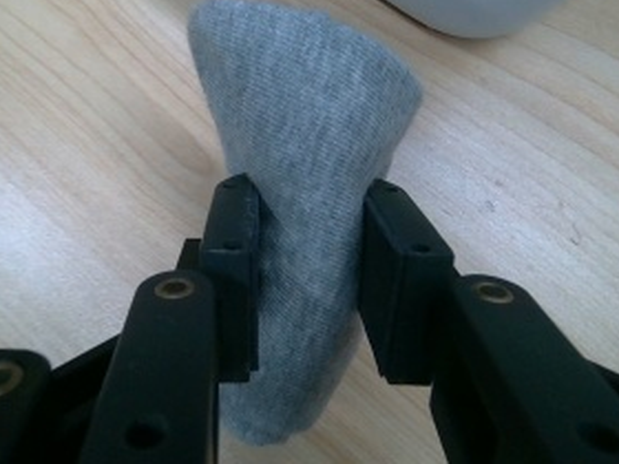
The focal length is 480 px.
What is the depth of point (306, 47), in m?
0.085
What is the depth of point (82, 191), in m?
0.150
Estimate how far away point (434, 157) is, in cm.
15.0
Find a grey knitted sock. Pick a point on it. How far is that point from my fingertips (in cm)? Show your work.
Where the fingertips would meet: at (304, 226), depth ~ 11.2 cm
Grey knitted sock: at (310, 93), depth ~ 8.6 cm
Forward = object depth - fingertip depth = 8.6 - 11.2 = -2.6 cm
Right of the fingertips ~ -0.1 cm
Down from the fingertips ~ -2.5 cm
Straight-line distance = sqrt(forward**2 + right**2 + down**2) = sqrt((-2.6)**2 + (-0.1)**2 + (-2.5)**2) = 3.6 cm
